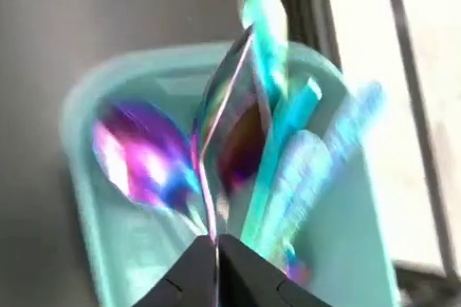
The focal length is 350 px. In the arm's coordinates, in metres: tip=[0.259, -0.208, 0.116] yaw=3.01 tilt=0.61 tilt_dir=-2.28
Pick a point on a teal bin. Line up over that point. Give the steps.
Teal bin: pixel (137, 237)
Going straight down, the gripper lands at: (130, 245)
Error right in the picture ≈ 0.004 m
Error up in the picture ≈ 0.005 m
Picture right, in the arm's axes = (cos(yaw), sin(yaw)) = (cos(3.01), sin(3.01)) = (-0.991, 0.131)
Picture up, in the arm's axes = (-sin(yaw), cos(yaw)) = (-0.131, -0.991)
Move = error right * picture right + error up * picture up = 0.004 * (-0.991, 0.131) + 0.005 * (-0.131, -0.991) = (-0.005, -0.004) m
Target = tip + move = (0.259, -0.208) + (-0.005, -0.004) = (0.254, -0.212) m
Distance to move = sqrt((-0.005)^2 + (-0.004)^2) = 0.006 m
Lined up already (within 0.02 m)? 0.006 < 0.02, so yes
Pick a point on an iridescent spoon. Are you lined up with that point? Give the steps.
Iridescent spoon: pixel (140, 142)
Going straight down, the gripper lands at: (130, 245)
Error right in the picture ≈ -0.007 m, after correcting for the viewing angle (in raw pixels, the point is right of the landing spot)
Error up in the picture ≈ 0.053 m
Picture right, in the arm's axes = (cos(yaw), sin(yaw)) = (cos(3.01), sin(3.01)) = (-0.991, 0.131)
Picture up, in the arm's axes = (-sin(yaw), cos(yaw)) = (-0.131, -0.991)
Move = error right * picture right + error up * picture up = -0.007 * (-0.991, 0.131) + 0.053 * (-0.131, -0.991) = (0.000, -0.053) m
Target = tip + move = (0.259, -0.208) + (0.000, -0.053) = (0.259, -0.261) m
Distance to move = sqrt(0.000^2 + (-0.053)^2) = 0.053 m
Lined up (within 0.02 m)? 0.053 >= 0.02, so no
